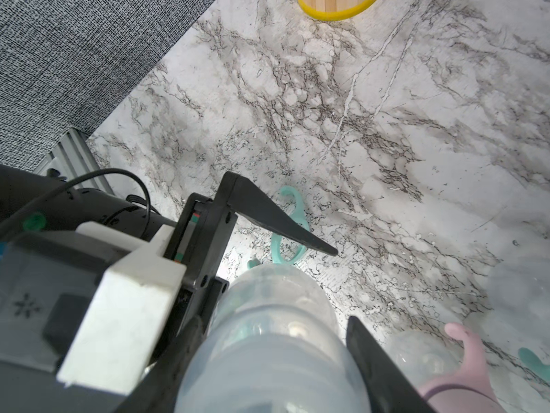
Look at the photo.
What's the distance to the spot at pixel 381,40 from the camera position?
380 mm
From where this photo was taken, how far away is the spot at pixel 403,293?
311 mm
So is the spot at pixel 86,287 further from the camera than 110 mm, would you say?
No
